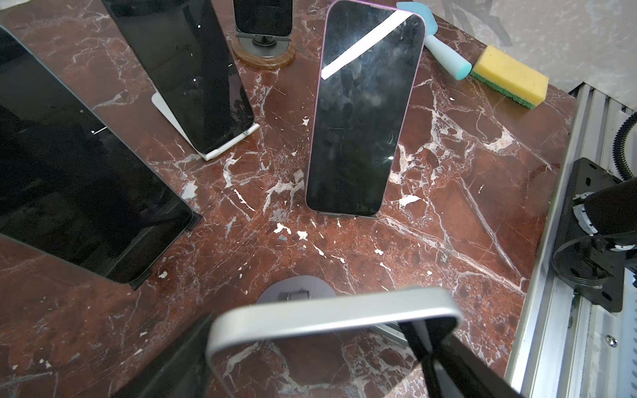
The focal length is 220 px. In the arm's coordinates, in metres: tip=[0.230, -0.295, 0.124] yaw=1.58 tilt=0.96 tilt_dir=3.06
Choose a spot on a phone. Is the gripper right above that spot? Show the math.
Phone: pixel (331, 308)
Where the gripper would land: (315, 327)
Gap right in the picture: about -0.002 m
Gap up in the picture: about 0.004 m
Picture right, in the arm's axes = (cos(yaw), sin(yaw)) = (cos(1.58), sin(1.58)) = (-0.009, 1.000)
Picture up, in the arm's axes = (-sin(yaw), cos(yaw)) = (-1.000, -0.009)
Move = gap right * picture right + gap up * picture up = -0.002 * (-0.009, 1.000) + 0.004 * (-1.000, -0.009) = (-0.004, -0.002) m
New position = tip + move = (0.230, -0.295) + (-0.004, -0.002) = (0.226, -0.297) m
Length of the move = sqrt((-0.004)^2 + (-0.002)^2) = 0.004 m
Lined up (within 0.02 m)? 0.004 < 0.02, so yes
